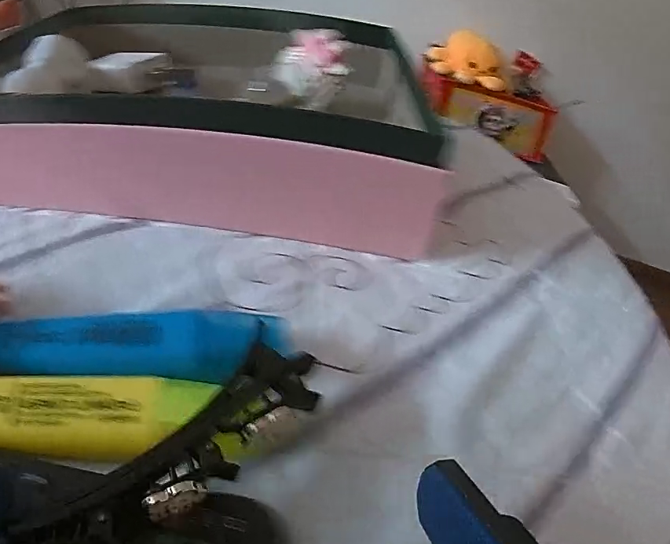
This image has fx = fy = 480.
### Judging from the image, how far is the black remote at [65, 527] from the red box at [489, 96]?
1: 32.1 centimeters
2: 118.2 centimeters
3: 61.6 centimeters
2

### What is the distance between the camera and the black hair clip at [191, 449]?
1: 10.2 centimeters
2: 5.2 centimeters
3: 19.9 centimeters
1

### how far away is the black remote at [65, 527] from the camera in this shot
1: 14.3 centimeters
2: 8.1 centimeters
2

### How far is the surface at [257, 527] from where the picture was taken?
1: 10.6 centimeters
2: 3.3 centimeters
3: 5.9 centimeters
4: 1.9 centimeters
1

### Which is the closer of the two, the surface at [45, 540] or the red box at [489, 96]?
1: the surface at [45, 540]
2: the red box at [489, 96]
1

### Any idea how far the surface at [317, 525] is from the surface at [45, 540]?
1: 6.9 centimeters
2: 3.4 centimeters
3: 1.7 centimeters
1

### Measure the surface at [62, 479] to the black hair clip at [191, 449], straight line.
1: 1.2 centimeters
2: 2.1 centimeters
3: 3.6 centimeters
3

